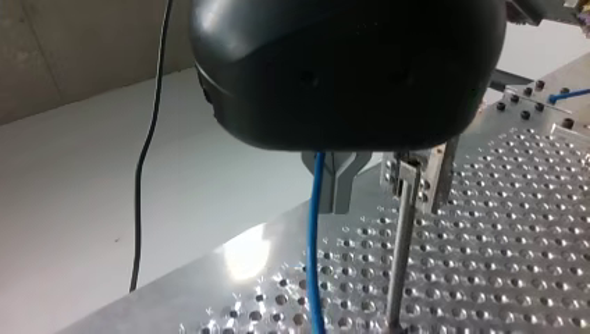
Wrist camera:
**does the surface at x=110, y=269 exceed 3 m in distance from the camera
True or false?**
false

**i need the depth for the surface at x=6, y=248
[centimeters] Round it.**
Roughly 137 cm from the viewpoint.

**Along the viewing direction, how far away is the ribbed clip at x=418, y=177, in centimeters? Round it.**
Depth: 19 cm.

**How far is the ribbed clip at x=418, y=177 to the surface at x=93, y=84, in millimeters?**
approx 2422 mm

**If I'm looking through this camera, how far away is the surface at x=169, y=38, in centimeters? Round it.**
It's roughly 246 cm from the lens.

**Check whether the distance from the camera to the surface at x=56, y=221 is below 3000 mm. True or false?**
true

